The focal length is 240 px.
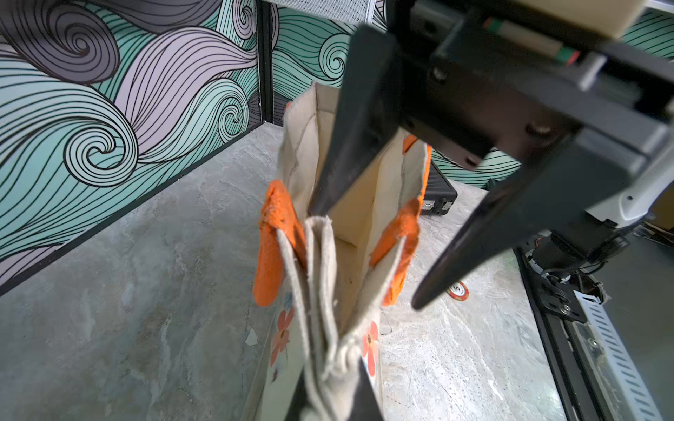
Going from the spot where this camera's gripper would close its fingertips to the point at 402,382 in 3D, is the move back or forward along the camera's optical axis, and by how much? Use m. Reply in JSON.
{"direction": "forward", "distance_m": 0.196}

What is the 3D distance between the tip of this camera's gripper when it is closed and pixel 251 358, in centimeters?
24.6

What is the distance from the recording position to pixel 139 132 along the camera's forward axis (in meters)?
0.444

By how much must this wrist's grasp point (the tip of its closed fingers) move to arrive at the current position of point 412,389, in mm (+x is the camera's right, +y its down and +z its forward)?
(96, 151, 192)

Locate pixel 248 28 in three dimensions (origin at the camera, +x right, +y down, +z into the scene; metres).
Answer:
(-0.226, -0.461, 0.629)

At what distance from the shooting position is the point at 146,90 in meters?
0.437

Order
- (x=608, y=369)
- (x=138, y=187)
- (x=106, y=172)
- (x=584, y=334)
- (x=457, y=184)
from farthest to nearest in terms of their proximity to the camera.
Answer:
(x=457, y=184)
(x=138, y=187)
(x=106, y=172)
(x=584, y=334)
(x=608, y=369)

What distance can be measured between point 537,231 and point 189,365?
0.347 m

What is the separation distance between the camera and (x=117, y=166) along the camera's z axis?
42.3cm

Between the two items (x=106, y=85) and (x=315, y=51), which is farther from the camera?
(x=315, y=51)

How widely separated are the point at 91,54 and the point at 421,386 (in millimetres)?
636

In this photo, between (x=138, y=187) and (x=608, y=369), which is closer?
(x=608, y=369)

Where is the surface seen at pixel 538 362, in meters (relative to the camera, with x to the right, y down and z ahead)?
(0.288, 0.195, 0.329)

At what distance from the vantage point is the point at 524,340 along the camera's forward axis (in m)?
0.350

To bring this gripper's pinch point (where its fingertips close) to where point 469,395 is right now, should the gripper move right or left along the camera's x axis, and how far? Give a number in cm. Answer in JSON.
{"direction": "right", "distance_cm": 16.8}

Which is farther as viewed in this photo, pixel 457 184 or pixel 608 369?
pixel 457 184

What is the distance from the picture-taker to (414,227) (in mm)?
112

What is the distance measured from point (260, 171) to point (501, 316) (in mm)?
539

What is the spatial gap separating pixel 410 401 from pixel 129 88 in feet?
2.039

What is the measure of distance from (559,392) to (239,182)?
61.4cm

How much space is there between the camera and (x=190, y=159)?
1.848ft

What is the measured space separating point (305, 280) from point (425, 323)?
12.58 inches

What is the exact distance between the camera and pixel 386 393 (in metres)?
0.281

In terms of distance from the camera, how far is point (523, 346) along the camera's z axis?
343mm

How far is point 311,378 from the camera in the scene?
0.220ft

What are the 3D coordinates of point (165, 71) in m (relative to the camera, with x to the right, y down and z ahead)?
(-0.327, -0.260, 0.459)

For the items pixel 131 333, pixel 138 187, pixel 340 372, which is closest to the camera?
pixel 340 372
